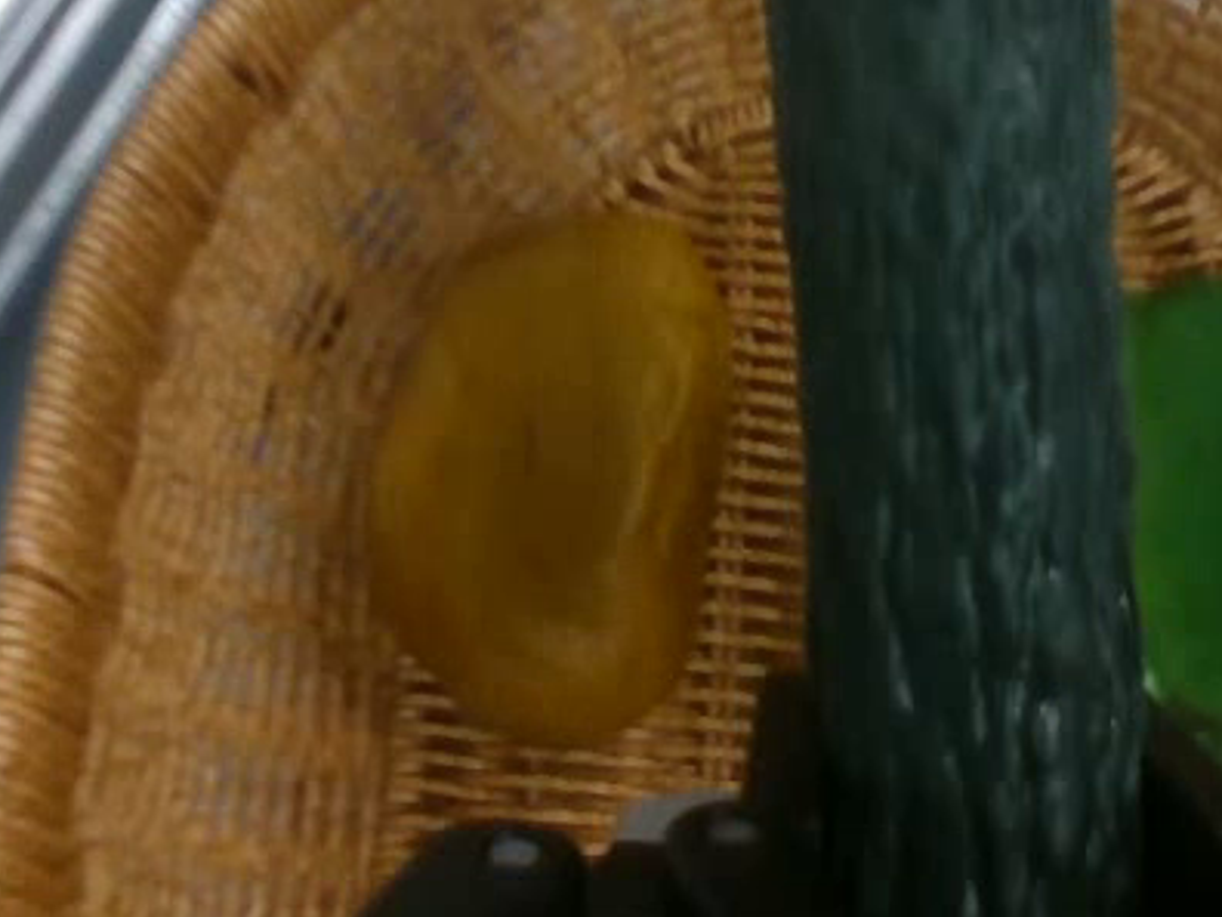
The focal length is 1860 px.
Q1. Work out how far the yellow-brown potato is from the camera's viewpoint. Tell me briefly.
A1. About 28.9 cm from the camera.

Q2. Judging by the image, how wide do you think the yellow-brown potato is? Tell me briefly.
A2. Looks like 5.4 cm.

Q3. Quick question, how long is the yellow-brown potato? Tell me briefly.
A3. Best guess, 8.4 cm.

